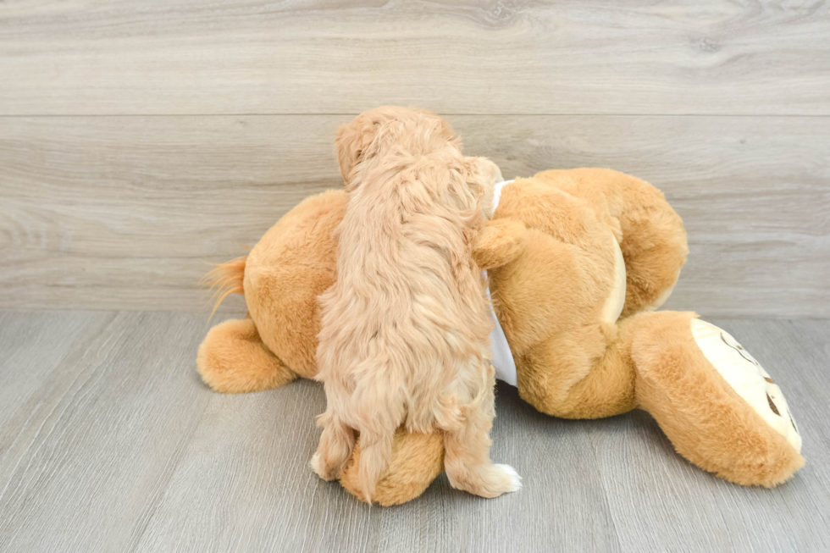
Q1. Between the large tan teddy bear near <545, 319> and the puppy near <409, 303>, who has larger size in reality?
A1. large tan teddy bear

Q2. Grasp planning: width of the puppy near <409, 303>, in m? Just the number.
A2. 0.121

